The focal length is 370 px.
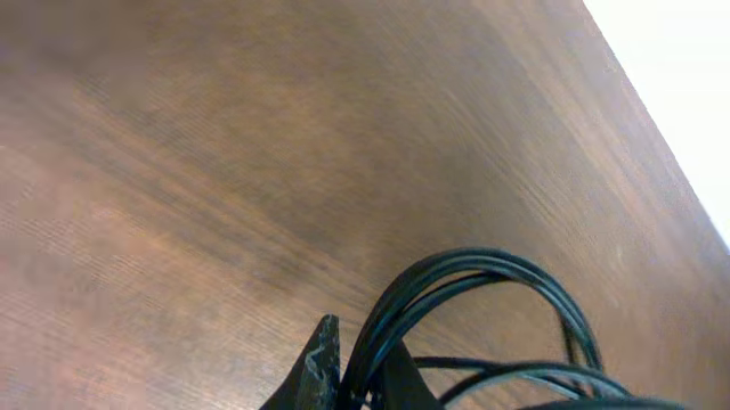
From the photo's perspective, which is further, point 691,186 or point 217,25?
point 691,186

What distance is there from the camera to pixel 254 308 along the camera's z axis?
0.195 metres

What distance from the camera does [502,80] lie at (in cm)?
31.4

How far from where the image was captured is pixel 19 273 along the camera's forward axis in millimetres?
147

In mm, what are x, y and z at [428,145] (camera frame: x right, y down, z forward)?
(45, -43, 266)

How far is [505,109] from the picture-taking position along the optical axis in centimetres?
31.5

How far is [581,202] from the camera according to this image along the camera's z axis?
36.9 cm

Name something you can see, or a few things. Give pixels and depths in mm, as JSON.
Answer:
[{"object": "bare table", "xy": [228, 136], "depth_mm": 193}]

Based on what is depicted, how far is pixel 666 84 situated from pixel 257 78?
474 millimetres

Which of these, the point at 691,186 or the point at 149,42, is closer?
the point at 149,42

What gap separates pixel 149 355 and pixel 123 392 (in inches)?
0.68

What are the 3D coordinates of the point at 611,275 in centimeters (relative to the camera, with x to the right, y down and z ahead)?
(26.4, 7.5, 39.4)

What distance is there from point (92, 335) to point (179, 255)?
0.154 feet

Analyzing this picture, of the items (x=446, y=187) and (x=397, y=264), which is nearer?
(x=397, y=264)

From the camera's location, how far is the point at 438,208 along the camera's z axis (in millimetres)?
267

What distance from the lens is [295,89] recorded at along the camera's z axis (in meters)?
0.214

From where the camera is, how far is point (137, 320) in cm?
16.7
